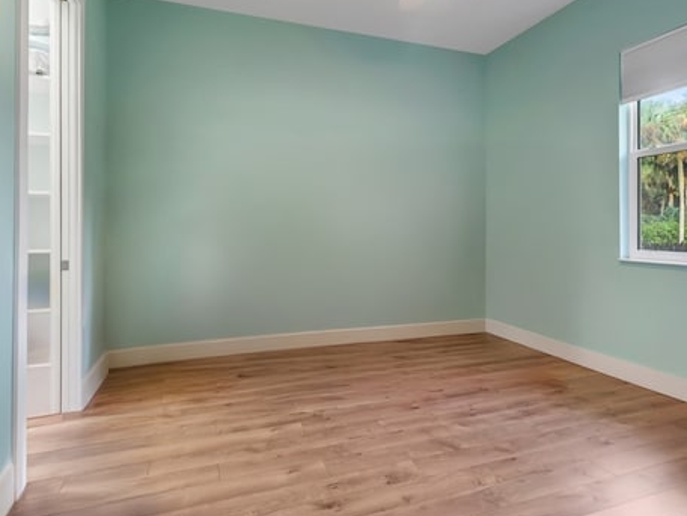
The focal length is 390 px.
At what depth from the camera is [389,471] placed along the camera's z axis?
1.69 m

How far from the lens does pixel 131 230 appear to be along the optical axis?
3.21 m

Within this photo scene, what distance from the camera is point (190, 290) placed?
3.35 meters

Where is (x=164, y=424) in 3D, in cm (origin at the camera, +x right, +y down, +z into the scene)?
(-95, 90, 221)

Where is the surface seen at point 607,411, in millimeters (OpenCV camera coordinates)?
(1550, 893, 2188)

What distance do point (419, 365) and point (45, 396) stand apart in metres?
2.38

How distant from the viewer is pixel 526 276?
3548 mm

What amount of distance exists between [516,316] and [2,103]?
12.4 ft

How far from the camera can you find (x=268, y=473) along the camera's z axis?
172 cm

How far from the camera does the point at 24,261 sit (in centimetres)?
164

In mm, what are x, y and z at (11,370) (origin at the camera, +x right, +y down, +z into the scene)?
(-1236, 420, 1585)

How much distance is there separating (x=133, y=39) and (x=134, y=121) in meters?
0.63

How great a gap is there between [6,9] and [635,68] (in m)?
3.40

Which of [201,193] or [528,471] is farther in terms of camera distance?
[201,193]

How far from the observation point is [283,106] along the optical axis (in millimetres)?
3483

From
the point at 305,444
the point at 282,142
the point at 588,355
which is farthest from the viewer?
the point at 282,142

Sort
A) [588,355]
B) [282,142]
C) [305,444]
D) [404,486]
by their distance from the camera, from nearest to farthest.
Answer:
1. [404,486]
2. [305,444]
3. [588,355]
4. [282,142]

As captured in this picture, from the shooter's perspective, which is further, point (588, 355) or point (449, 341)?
point (449, 341)

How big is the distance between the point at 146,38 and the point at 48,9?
90 centimetres

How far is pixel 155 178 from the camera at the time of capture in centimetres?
324

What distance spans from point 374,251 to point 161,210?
1.85 m

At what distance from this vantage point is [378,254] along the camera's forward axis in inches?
149

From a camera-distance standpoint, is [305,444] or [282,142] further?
[282,142]
